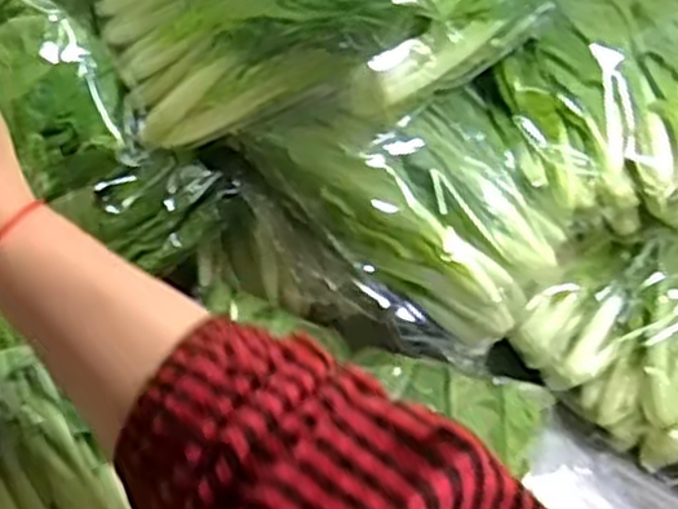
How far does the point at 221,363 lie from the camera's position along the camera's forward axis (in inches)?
13.28

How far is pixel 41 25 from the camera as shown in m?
0.50

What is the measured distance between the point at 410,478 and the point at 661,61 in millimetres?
409

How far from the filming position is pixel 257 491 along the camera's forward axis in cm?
30.9

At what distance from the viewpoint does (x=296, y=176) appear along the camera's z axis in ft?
1.75

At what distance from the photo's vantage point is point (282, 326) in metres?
0.54

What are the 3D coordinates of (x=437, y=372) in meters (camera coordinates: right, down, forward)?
(0.052, 0.066, 0.548)

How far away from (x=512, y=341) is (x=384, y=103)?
174 millimetres

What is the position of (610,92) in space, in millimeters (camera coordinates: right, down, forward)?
(166, -104, 610)

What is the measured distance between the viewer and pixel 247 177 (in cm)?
55.7

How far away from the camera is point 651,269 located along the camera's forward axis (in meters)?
0.60

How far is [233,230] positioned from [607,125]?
0.24m

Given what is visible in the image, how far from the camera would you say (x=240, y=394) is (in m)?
0.33

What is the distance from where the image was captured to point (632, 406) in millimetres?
596

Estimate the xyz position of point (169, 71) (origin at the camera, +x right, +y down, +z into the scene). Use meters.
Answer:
(-0.099, -0.106, 0.517)

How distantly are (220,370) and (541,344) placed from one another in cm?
31.0
